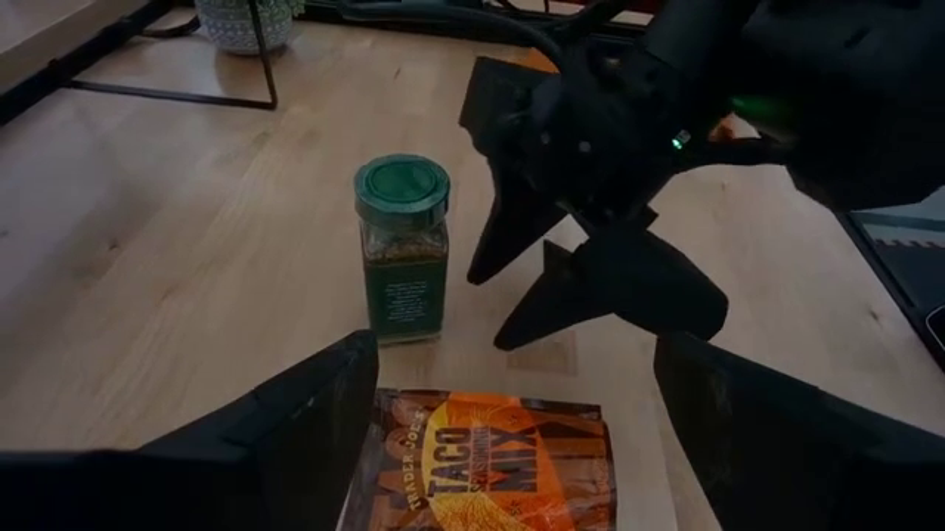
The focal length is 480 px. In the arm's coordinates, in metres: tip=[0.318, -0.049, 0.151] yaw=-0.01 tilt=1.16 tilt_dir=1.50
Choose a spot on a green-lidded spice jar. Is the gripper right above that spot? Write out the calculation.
Green-lidded spice jar: at (402, 251)
Spot straight below the gripper: below the picture
Error right in the picture ≈ -0.037 m
Error up in the picture ≈ 0.104 m
Picture right, in the arm's axes = (cos(yaw), sin(yaw)) = (cos(-0.01), sin(-0.01)) = (1.000, -0.010)
Picture up, in the arm's axes = (-sin(yaw), cos(yaw)) = (0.010, 1.000)
Move = error right × picture right + error up × picture up = -0.037 × (1.000, -0.010) + 0.104 × (0.010, 1.000) = (-0.036, 0.104) m
Goal = tip + move = (0.318, -0.049) + (-0.036, 0.104) = (0.282, 0.055) m
Length of the move = √((-0.036)² + 0.104²) = 0.110 m
Lined up (within 0.02 m)? 0.110 ≥ 0.02, so no
